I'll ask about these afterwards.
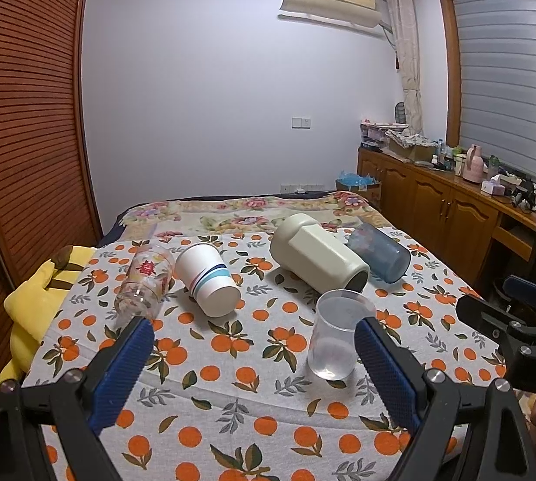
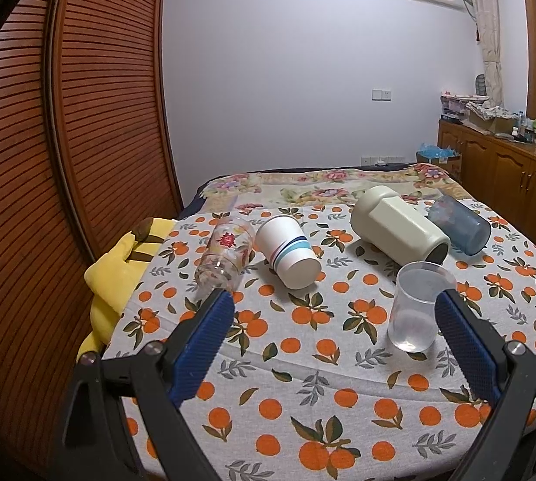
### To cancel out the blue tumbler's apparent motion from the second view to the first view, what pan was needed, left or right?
Left

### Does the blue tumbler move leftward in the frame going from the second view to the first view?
Yes

